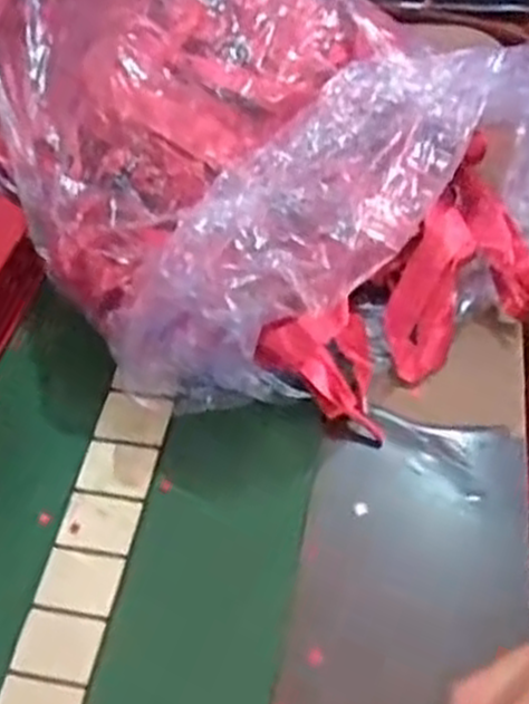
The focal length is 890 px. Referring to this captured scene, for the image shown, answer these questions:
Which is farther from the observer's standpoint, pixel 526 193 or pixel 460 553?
pixel 526 193

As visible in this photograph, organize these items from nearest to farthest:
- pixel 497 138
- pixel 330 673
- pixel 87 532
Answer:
pixel 330 673 < pixel 87 532 < pixel 497 138

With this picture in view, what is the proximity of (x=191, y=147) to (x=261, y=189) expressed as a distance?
65 mm

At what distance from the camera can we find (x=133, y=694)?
42.3 centimetres

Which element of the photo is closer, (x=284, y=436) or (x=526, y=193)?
(x=284, y=436)

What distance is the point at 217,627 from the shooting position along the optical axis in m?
0.443

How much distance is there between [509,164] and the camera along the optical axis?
55.1 cm

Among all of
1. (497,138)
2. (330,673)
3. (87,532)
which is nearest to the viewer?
(330,673)

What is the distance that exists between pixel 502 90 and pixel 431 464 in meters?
0.219

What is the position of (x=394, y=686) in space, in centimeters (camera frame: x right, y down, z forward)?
(5.9, 15.1, 41.8)

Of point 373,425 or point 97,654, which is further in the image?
point 373,425

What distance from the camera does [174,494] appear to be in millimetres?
472

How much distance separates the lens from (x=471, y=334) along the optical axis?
525 mm

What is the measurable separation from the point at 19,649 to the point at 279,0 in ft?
1.198

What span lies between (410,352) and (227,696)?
0.201 meters

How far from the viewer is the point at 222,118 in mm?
473

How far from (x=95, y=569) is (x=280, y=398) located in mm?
130

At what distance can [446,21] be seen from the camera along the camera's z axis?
26.16 inches

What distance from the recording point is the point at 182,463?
0.478m

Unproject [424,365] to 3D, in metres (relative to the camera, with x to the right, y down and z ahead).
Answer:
(0.090, 0.007, 0.497)

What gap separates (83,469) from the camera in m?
0.491

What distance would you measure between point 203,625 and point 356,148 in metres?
0.250

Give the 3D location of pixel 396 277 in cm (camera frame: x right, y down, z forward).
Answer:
(7.6, -4.3, 50.9)
